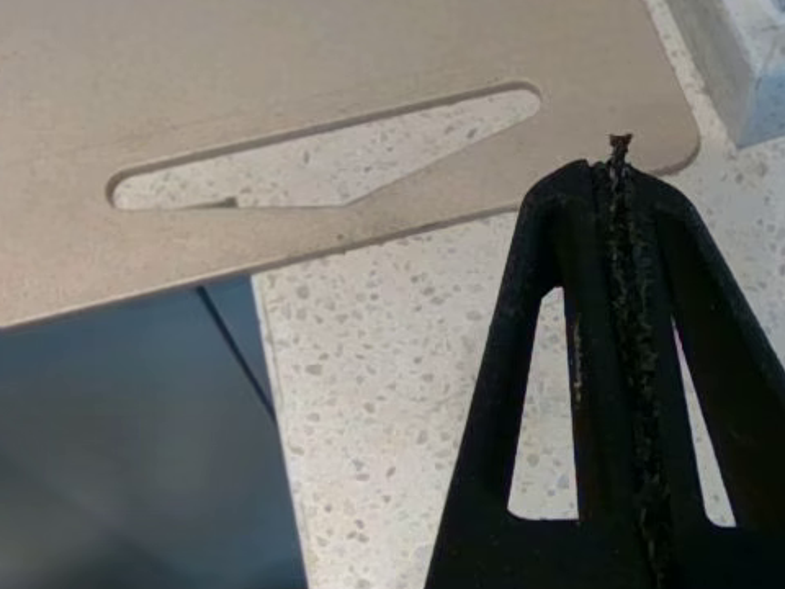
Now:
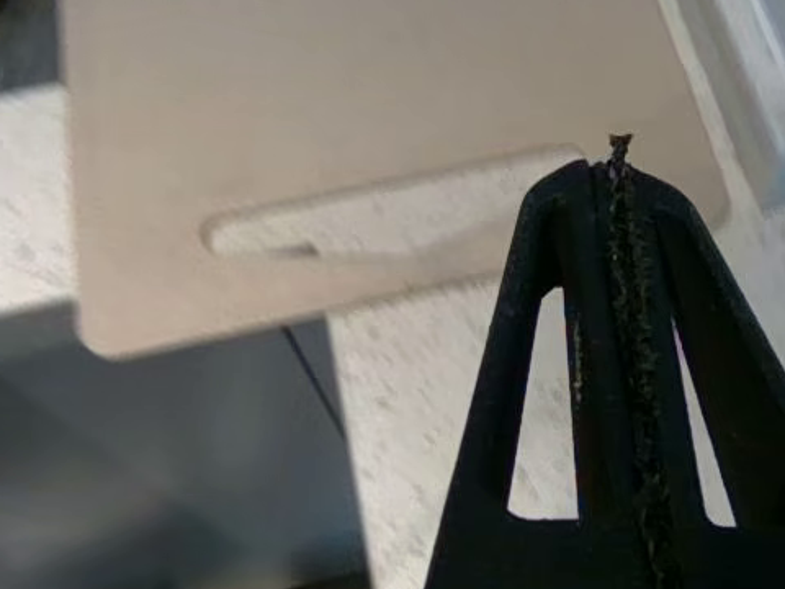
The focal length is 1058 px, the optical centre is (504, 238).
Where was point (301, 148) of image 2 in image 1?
[219, 94]
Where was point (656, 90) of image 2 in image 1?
[611, 19]
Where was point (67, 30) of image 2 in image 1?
out of view
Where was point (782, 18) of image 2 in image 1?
out of view
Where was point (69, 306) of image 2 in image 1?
out of view
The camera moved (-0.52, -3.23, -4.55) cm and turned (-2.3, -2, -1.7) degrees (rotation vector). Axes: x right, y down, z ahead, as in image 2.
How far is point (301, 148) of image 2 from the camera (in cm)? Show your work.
Match in image 1: (219, 94)
Lens distortion: small
Corrected for the turn = (219, 94) rotated by (2.3, 2, 1.7) degrees = (262, 44)
Parallax in y = 44 - 148 = -104 px
Pixels from centre = 44 - 238 = -194 px
Depth = (focal length · move down - pixels from centre · move ahead) / parallax = (1058 · (-3.23) - (-194) · (-4.55)) / (-104) = (-3417.34 - 882.7) / (-104) = -4300.04 / (-104) = 41.3 cm
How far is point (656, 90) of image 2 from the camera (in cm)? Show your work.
Match in image 1: (611, 19)
Lens distortion: small
Corrected for the turn = (611, 19) rotated by (2.3, 2, 1.7) degrees = (657, -23)
Parallax in y = -23 - 90 = -113 px
Pixels from centre = -23 - 238 = -261 px
Depth = (focal length · move down - pixels from centre · move ahead) / parallax = (1058 · (-3.23) - (-261) · (-4.55)) / (-113) = (-3417.34 - 1187.55) / (-113) = -4604.89 / (-113) = 40.8 cm
